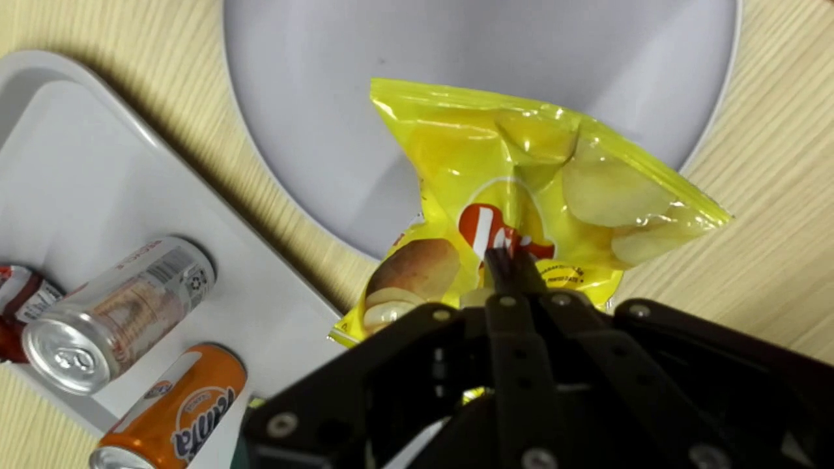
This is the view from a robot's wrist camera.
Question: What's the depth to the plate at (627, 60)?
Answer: 0.243 m from the camera.

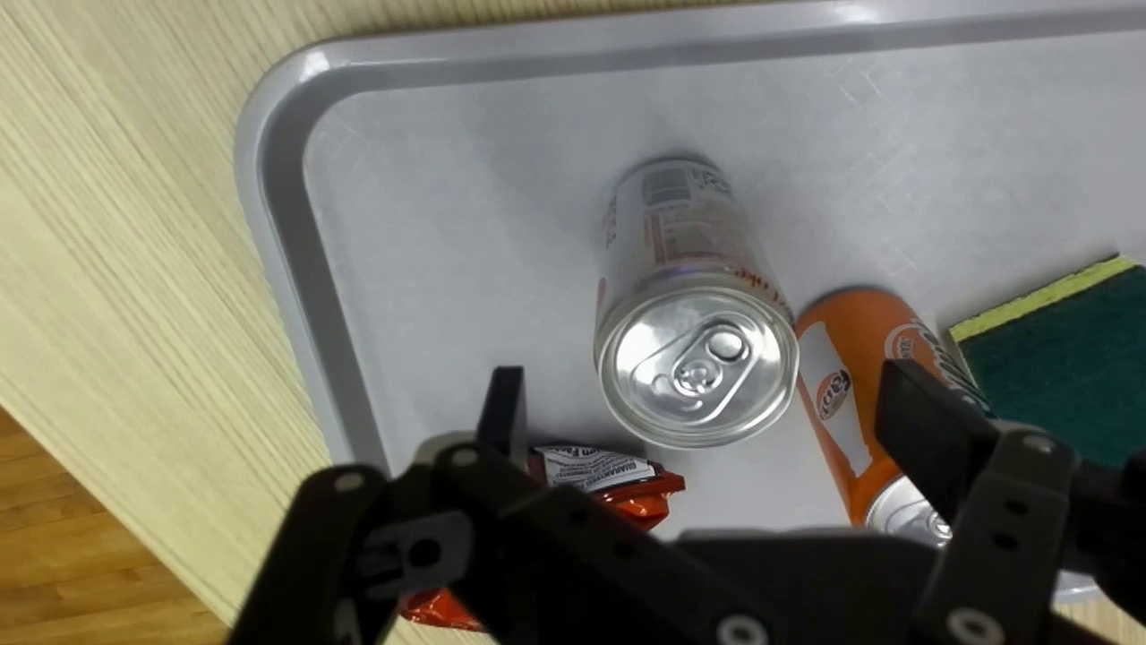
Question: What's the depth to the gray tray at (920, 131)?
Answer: 0.239 m from the camera.

